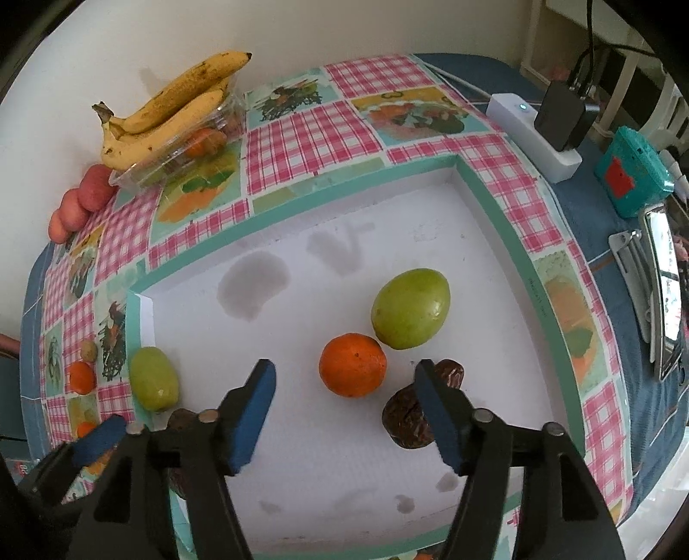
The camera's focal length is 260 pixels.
The white power strip at pixel (x=508, y=110) appears at a camera distance of 18.2 cm.
Seen from the camera, the green fruit at pixel (x=410, y=308) lies at a depth of 13.0 cm.
Going straight from the white power strip at pixel (x=508, y=110) to the green fruit at pixel (x=410, y=308) covers 24.6 cm.
The estimated width of the green fruit at pixel (x=410, y=308) is 4.5 cm.
